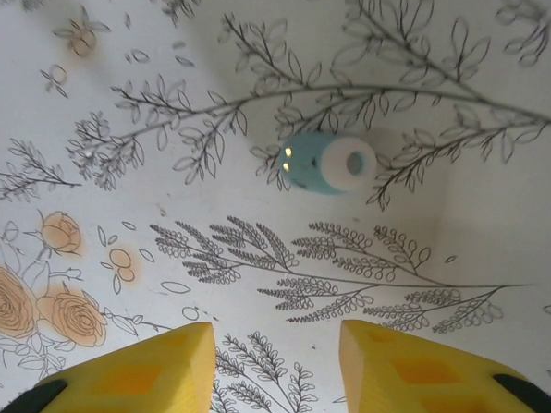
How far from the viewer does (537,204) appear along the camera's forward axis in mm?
88

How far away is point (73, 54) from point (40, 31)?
0.013 meters

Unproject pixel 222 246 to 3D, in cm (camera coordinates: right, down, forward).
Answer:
(-1.7, 1.3, 11.7)

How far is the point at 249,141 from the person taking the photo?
102mm

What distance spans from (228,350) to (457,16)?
12.2 cm

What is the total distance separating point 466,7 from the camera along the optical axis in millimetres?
78

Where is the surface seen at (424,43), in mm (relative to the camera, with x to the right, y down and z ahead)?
(35, -38, 83)

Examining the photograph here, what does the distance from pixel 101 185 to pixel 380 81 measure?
0.094 m

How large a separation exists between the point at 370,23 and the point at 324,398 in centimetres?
11.9

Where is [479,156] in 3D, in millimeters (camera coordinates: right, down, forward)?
(50, -12, 88)

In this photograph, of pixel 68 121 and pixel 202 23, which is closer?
pixel 202 23

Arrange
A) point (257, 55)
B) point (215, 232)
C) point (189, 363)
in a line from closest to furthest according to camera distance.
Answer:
point (189, 363), point (257, 55), point (215, 232)

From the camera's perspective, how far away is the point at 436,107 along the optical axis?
8.6 cm

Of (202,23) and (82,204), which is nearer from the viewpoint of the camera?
(202,23)

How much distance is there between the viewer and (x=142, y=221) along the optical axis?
122 mm

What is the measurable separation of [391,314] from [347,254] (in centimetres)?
2.3

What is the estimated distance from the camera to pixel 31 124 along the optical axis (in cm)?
12.1

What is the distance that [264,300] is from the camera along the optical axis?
119mm

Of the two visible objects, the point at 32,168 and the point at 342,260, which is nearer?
the point at 342,260

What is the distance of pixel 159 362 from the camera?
0.231ft

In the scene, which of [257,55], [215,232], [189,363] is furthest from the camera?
[215,232]

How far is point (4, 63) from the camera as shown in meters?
0.115
